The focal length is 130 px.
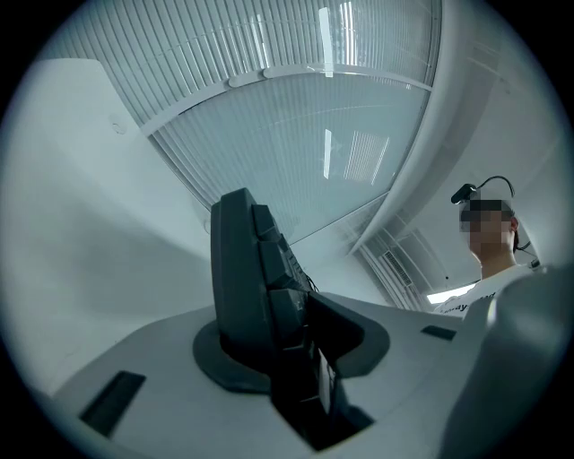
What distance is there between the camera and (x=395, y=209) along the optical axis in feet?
6.274

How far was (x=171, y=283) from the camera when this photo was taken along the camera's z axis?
0.212 m

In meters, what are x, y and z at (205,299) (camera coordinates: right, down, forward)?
(-0.209, 0.186, 0.292)

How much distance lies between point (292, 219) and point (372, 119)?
2.464 ft

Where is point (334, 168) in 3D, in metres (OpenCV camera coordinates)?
(0.255, -0.326, 0.687)

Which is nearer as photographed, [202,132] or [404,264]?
[202,132]

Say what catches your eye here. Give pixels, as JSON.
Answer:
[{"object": "keyboard", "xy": [247, 268]}]

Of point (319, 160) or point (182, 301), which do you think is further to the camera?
point (319, 160)

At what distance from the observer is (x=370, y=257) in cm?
273.3

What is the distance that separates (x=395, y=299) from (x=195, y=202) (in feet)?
11.940

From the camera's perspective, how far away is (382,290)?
8.681ft

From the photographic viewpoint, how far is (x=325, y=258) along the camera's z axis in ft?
7.618

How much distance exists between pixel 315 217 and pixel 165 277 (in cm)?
94.3

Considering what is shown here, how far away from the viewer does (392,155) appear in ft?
2.623

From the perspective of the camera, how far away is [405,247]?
2.278 metres

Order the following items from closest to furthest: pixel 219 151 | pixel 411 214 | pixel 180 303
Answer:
1. pixel 180 303
2. pixel 219 151
3. pixel 411 214

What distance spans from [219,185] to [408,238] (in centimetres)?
315.7

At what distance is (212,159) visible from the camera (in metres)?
0.402
